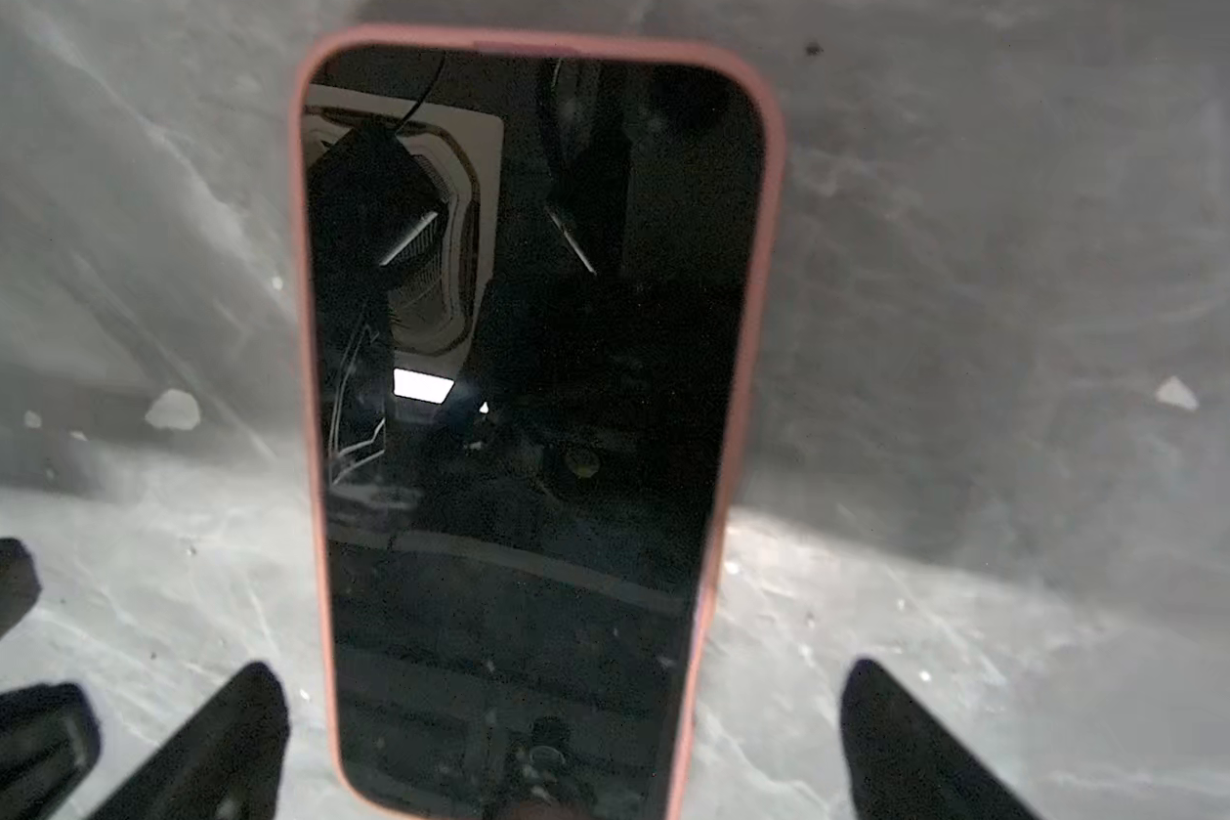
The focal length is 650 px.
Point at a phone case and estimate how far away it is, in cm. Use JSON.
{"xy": [528, 39], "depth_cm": 9.7}
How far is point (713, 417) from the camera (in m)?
0.109
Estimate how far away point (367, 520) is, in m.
0.126
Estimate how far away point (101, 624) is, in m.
0.157
